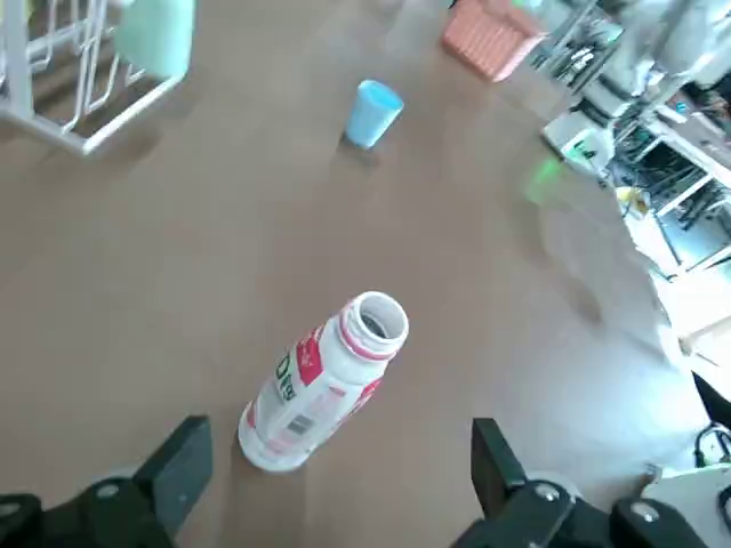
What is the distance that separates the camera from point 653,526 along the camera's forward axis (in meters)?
0.090

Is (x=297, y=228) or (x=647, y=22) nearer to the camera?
(x=297, y=228)

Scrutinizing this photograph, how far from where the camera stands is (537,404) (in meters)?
0.570

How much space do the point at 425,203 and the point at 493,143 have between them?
426 millimetres

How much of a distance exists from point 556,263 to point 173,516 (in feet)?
2.717

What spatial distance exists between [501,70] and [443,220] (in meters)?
0.842

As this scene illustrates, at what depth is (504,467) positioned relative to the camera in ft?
0.388

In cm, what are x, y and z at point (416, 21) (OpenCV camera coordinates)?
(15.1, -80.4, 136.4)

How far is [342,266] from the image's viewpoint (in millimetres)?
554

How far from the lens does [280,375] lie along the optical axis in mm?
304

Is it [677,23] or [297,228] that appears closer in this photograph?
[297,228]

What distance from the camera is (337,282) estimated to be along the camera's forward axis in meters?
0.535

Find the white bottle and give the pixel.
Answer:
(322, 383)

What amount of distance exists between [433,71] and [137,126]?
33.53 inches

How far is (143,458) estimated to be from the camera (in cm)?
33.0

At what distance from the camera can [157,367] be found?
37.5cm

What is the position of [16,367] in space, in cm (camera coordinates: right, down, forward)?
(-26.1, 6.5, 32.6)

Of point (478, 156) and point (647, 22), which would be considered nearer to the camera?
point (478, 156)
